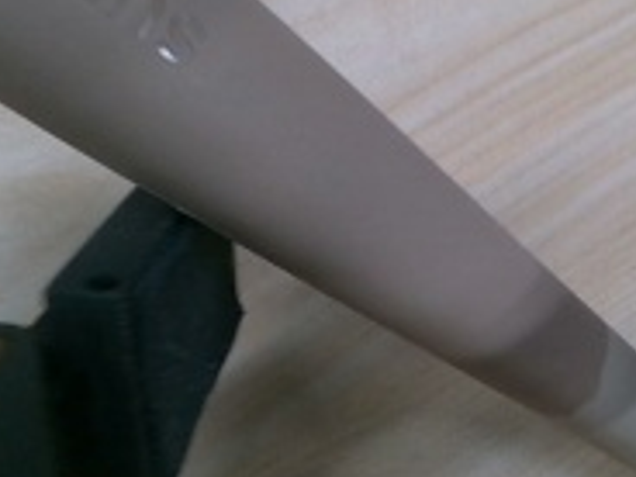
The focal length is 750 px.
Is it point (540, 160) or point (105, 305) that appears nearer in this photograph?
point (105, 305)

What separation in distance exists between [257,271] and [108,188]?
0.027 meters

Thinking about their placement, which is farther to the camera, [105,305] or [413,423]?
[413,423]

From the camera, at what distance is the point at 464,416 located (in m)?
0.123

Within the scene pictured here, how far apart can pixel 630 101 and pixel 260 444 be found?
0.313 feet

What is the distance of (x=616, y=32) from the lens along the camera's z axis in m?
0.147

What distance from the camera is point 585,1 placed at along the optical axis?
5.80 inches

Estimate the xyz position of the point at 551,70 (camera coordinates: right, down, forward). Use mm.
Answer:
(46, -33, 142)

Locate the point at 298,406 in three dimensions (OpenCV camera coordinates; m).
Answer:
(-0.003, 0.026, 0.121)

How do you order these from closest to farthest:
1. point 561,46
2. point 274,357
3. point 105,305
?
point 105,305 < point 274,357 < point 561,46

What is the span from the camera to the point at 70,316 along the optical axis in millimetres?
71

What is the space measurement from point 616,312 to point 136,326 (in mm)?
93

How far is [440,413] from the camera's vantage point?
0.404 feet

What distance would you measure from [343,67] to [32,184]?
0.056 meters

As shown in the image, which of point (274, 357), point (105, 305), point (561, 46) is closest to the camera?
point (105, 305)

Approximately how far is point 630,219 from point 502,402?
43mm

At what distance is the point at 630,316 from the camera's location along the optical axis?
132mm

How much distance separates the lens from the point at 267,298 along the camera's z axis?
12.4 centimetres

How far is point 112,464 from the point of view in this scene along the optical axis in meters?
0.075

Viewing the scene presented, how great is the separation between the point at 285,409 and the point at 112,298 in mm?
57

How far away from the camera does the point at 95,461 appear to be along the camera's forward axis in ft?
0.249

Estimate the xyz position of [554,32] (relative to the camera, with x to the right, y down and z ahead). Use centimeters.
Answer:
(4.7, -4.1, 14.4)

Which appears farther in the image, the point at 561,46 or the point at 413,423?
the point at 561,46
